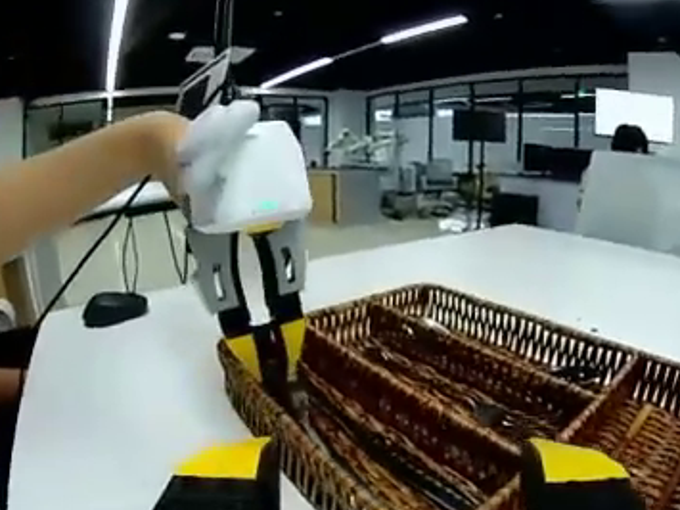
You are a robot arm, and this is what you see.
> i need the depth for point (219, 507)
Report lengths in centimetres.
Around 7.3 centimetres
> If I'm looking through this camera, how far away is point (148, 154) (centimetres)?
Around 26.6 centimetres
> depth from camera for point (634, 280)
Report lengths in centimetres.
Around 57.6 centimetres
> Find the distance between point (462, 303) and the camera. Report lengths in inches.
Around 16.4 inches
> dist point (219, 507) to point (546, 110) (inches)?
Around 223.3 inches
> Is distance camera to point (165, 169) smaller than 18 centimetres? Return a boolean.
False
